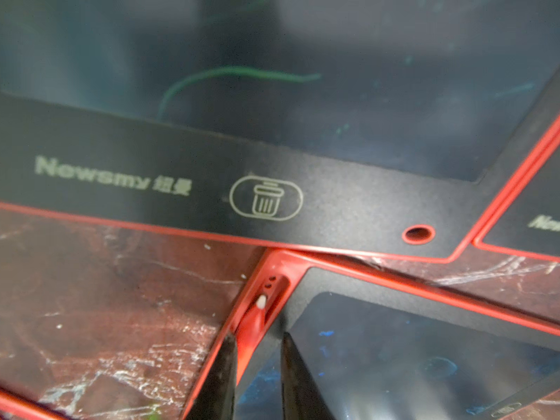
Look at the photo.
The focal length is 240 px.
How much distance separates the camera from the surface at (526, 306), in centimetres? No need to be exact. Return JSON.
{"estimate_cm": 12}

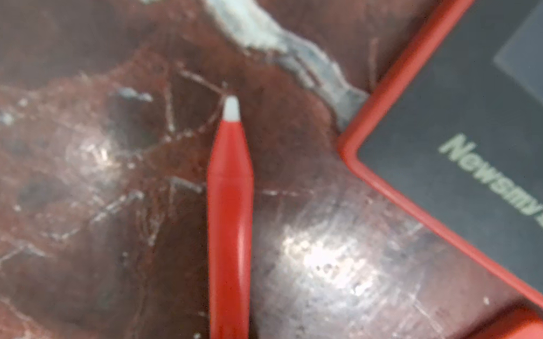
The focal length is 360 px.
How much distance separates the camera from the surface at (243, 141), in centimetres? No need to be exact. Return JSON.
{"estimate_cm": 7}

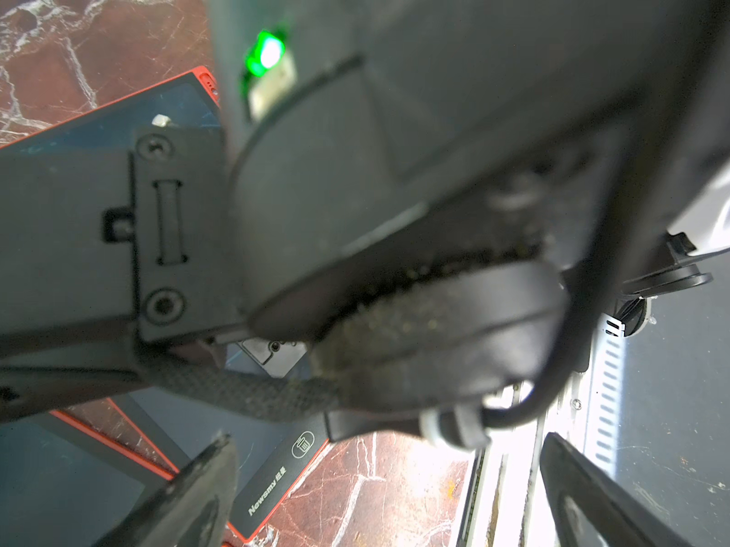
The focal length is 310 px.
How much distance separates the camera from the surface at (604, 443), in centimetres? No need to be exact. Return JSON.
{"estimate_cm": 28}

